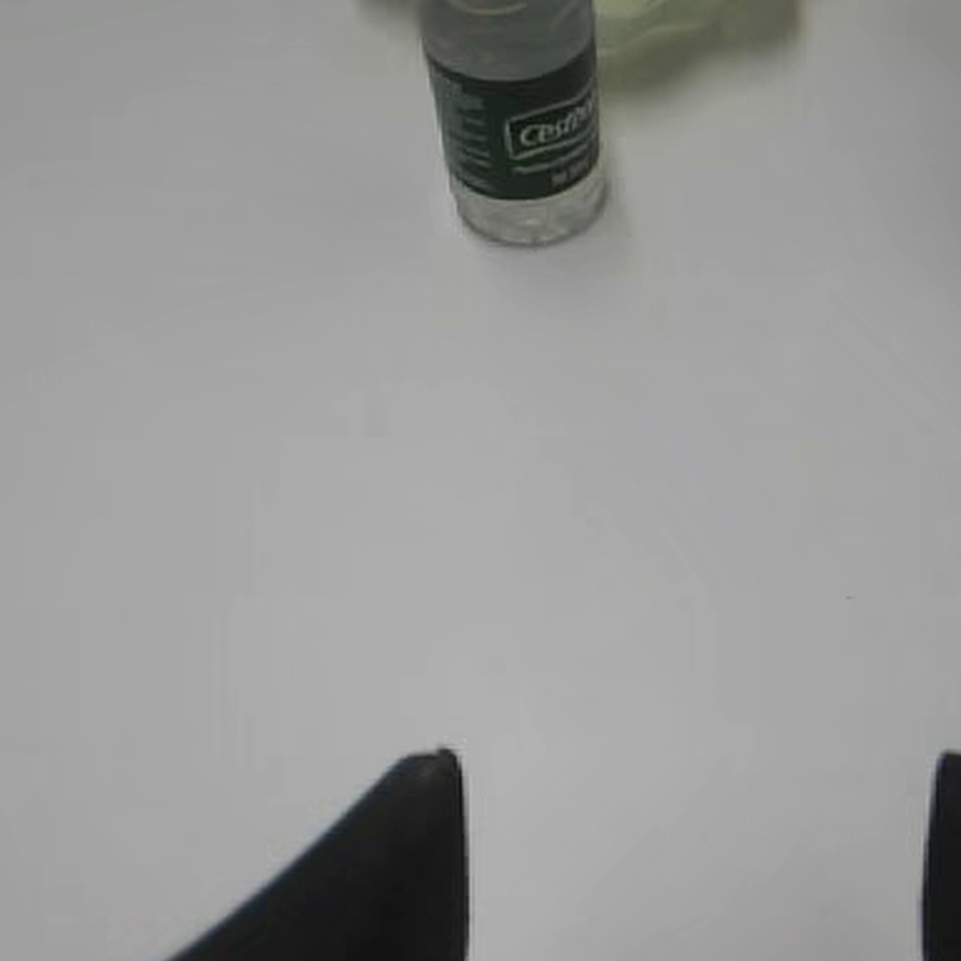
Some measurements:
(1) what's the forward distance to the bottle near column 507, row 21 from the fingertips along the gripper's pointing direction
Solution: 31.8 cm
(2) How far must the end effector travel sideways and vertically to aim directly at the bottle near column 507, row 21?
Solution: 5.5 cm to the left, then 8.1 cm up
